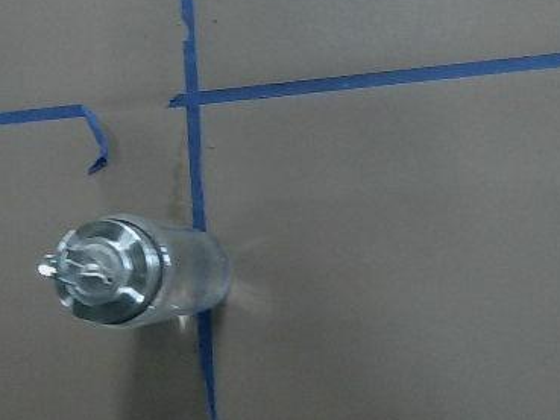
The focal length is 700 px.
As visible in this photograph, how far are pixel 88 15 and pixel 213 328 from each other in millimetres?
255

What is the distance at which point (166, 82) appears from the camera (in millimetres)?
517

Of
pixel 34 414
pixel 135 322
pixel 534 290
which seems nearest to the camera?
pixel 135 322

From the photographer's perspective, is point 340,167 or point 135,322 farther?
point 340,167

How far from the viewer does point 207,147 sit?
0.509 meters

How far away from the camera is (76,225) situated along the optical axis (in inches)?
20.36

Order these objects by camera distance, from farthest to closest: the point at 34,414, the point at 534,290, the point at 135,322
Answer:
the point at 34,414
the point at 534,290
the point at 135,322

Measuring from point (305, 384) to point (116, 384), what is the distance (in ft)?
0.445

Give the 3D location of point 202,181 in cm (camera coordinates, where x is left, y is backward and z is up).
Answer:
(5.6, -50.8, 2.1)

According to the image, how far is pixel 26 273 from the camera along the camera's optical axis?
519mm

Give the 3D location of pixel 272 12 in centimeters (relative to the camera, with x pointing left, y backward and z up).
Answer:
(0.6, -51.0, 14.6)

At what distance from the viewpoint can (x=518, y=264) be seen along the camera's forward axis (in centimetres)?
47.9

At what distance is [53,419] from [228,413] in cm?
12.9

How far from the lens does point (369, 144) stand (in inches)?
19.50

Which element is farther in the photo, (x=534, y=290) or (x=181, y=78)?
(x=181, y=78)

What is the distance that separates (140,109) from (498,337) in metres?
0.297

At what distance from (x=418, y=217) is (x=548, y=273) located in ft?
0.298

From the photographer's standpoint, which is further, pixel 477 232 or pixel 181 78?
pixel 181 78

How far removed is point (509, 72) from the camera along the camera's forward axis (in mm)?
487

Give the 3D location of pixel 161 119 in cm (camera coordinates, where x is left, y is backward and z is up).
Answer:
(8.8, -51.5, 6.8)

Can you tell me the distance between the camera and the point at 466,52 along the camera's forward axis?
492 millimetres

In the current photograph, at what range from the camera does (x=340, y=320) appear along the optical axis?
19.28 inches

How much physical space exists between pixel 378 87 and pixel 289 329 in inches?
7.16
